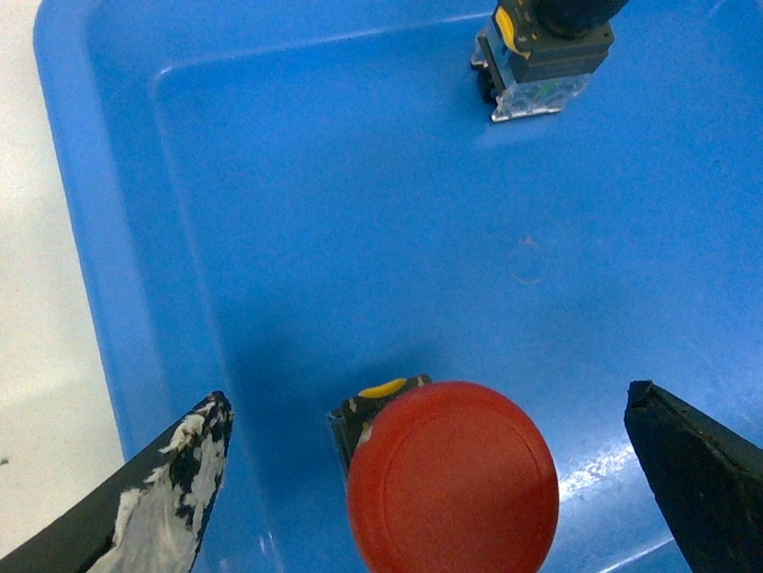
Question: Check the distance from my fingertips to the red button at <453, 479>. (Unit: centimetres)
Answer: 1.9 centimetres

